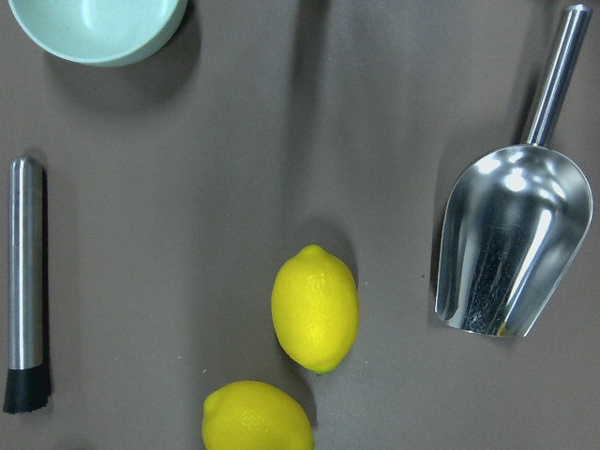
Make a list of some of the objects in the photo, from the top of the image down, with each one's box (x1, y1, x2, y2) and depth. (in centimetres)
mint green bowl: [9, 0, 188, 67]; 35.7 cm
metal scoop: [436, 5, 592, 336]; 31.1 cm
metal muddler: [4, 157, 50, 413]; 34.9 cm
yellow lemon: [271, 245, 359, 373]; 29.6 cm
yellow lemon: [202, 381, 314, 450]; 30.6 cm

